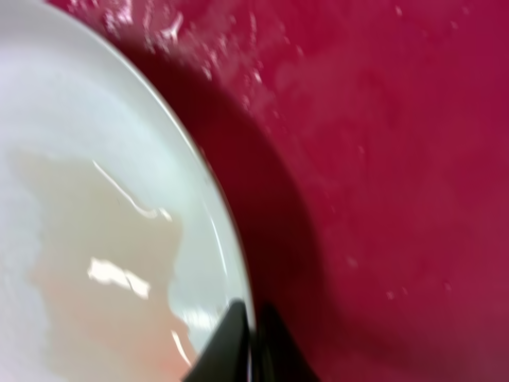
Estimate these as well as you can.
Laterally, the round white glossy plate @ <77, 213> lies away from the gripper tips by 6 cm to the left.
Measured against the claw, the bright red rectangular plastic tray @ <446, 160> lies right.
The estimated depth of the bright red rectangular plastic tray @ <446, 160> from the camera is 8 cm.
